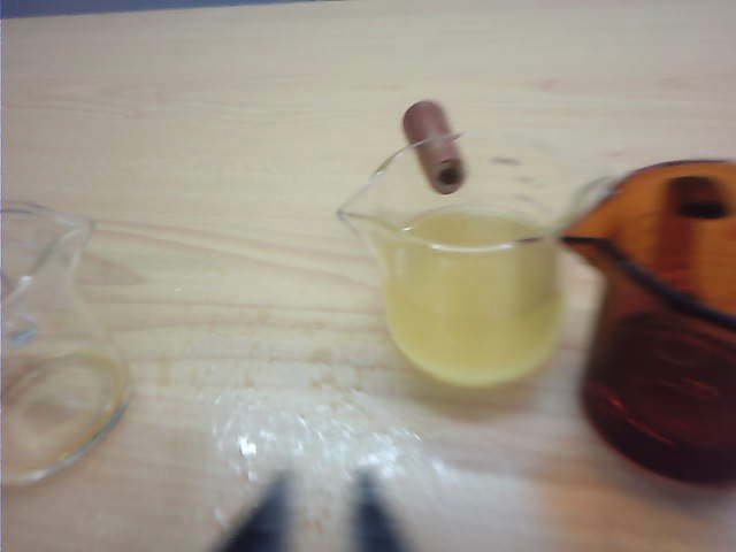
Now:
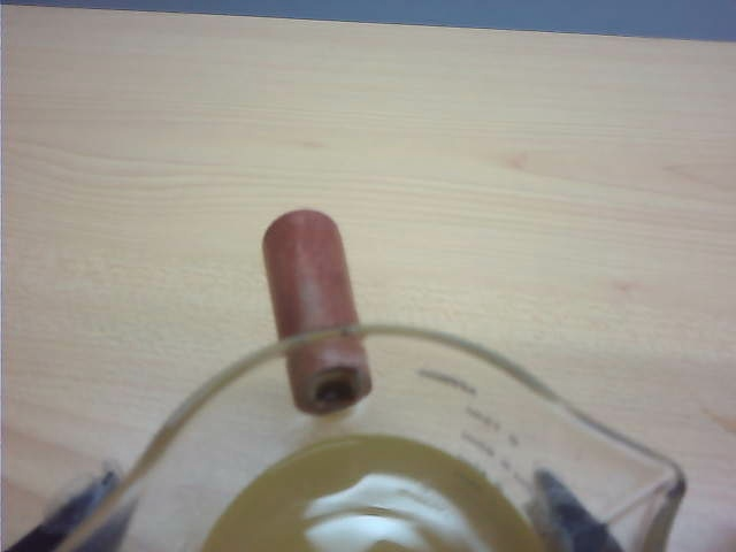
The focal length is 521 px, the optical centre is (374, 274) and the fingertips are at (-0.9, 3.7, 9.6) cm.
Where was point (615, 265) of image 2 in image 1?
[611, 142]
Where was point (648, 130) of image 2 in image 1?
[653, 55]
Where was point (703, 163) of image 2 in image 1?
[693, 75]
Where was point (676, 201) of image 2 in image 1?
[665, 101]
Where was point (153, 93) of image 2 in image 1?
[273, 64]
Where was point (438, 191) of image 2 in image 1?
[487, 109]
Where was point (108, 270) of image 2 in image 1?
[275, 168]
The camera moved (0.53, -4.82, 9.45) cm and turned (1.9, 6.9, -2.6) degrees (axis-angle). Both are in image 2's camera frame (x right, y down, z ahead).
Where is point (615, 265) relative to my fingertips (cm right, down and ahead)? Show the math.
Same point in image 1: (611, 142)
Lens distortion: small
Without the rotation = (611, 142) rotated by (-1.9, -6.9, 2.6) degrees = (542, 175)
Disparity in y = 175 - 265 = -90 px
Pixels from centre = 175 - 274 = -99 px
Depth = (focal length × move down - pixels from centre × move ahead) / disparity = (521 × (-4.82) - (-99) × 9.45) / (-90) = (-2511.22 - (-935.55)) / (-90) = -1575.67 / (-90) = 17.5 cm
Right of the camera = (x - centre x) × depth / focal length = (615 - 374) × 17.5 / 521 = 8.1 cm
Down from the camera = (y - centre y) × depth / focal length = (265 - 274) × 17.5 / 521 = -0.3 cm
From the fingertips = (right, down, depth) - fingertips = (8.1, -0.3, 17.5) - (-0.9, 3.7, 9.6) = (9.0, -4.0, 7.9) cm
If I closed now, would that point be between the fingertips? no
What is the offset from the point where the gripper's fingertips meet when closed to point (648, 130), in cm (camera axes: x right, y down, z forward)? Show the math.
Same point in image 1: (653, 55)
Lens distortion: small
Without the rotation = (653, 55) rotated by (-1.9, -6.9, 2.6) degrees = (582, 97)
Disparity in x = 582 - 648 = -66 px
Pixels from centre = 582 - 374 = 208 px
Depth = (focal length × move right - pixels from centre × move ahead) / disparity = (521 × 0.53 - 208 × 9.45) / (-66) = (276.13 - 1965.6) / (-66) = -1689.47 / (-66) = 25.6 cm
Right of the camera ≈ 13.3 cm
Down from the camera ≈ -7.0 cm
From the fingertips = (right, down, depth) - fingertips = (13.3, -7.0, 25.6) - (-0.9, 3.7, 9.6) = (14.2, -10.7, 16.0) cm
If I closed now, would that point be between the fingertips? no
